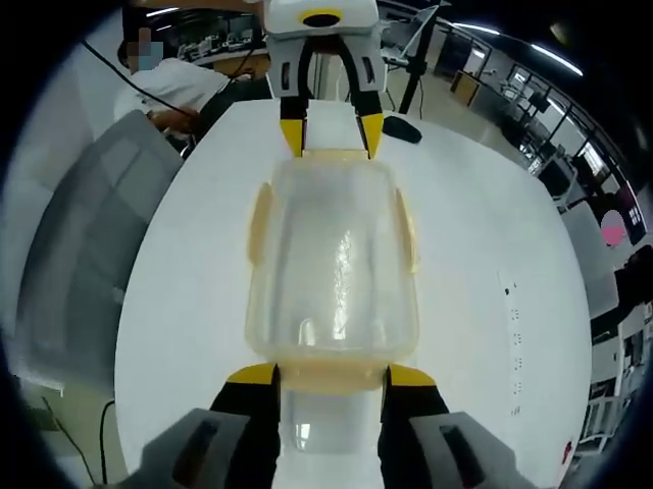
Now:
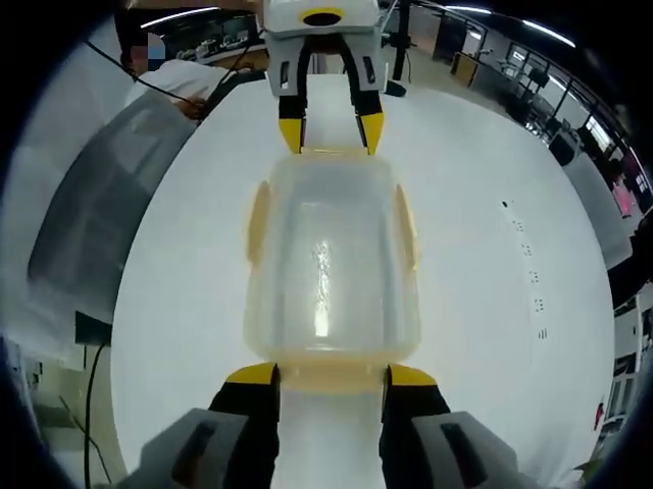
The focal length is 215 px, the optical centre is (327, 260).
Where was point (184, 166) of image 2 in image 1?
[169, 223]
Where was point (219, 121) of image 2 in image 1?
[210, 159]
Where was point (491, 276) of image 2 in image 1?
[480, 374]
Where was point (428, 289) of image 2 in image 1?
hidden
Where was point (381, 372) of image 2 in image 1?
on the gripper
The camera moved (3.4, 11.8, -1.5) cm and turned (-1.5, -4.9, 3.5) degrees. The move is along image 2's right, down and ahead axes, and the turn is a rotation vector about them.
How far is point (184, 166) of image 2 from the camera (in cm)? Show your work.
Match in image 1: (169, 223)
Lens distortion: too large to triangulate
Depth by eye ≈ 29.1 cm
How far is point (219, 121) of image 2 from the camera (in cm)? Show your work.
Match in image 1: (210, 159)
Lens distortion: too large to triangulate
Depth by eye ≈ 35.1 cm
